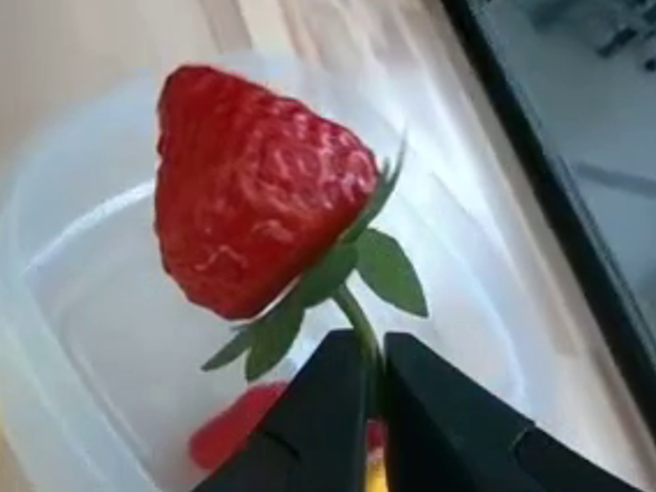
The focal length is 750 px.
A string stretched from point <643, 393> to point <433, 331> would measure 0.147 m.
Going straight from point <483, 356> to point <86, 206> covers 0.184 m.
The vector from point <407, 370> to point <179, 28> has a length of 0.252 m.
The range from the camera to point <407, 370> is 0.091 m.
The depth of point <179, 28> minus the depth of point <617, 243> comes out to -2.377 m.
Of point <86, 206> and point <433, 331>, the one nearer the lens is point <86, 206>.
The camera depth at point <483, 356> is 0.328 m.
